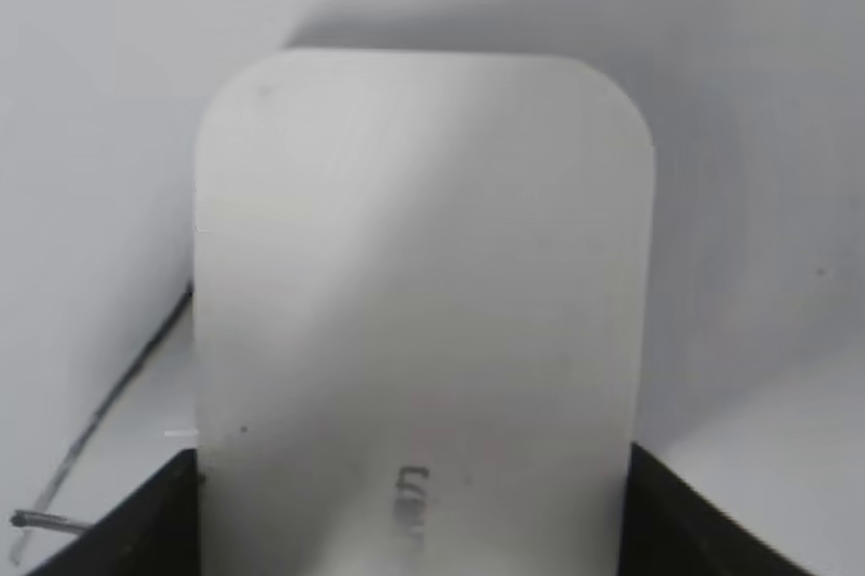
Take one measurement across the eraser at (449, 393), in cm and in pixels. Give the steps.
True size: about 6.0 cm
Endpoints: (200, 388), (635, 397)
Size in pixels = sqrt((635 - 200)^2 + (397 - 388)^2) = 435 px
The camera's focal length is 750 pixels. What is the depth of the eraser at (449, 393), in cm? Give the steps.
Depth = focal length * true size / size in pixels = 750 * 6.0 / 435 = 10.3 cm
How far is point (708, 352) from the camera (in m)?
0.136
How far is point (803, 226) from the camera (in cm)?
13.0
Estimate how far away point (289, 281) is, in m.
0.101
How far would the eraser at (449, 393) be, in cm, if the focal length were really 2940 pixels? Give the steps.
Depth = focal length * true size / size in pixels = 2940 * 6.0 / 435 = 40.6 cm
